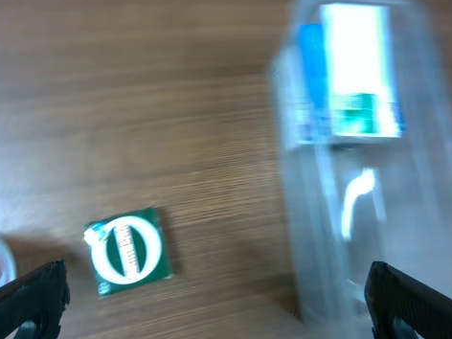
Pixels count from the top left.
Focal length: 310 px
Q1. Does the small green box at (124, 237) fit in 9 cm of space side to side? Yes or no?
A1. yes

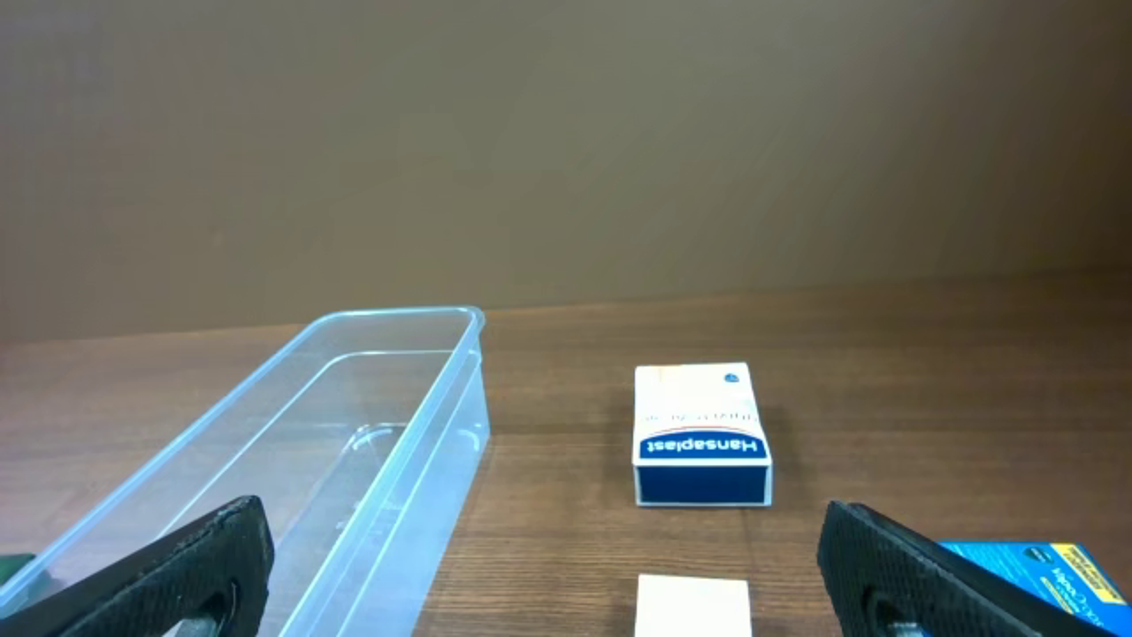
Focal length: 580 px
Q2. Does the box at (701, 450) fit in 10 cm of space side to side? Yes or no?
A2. yes

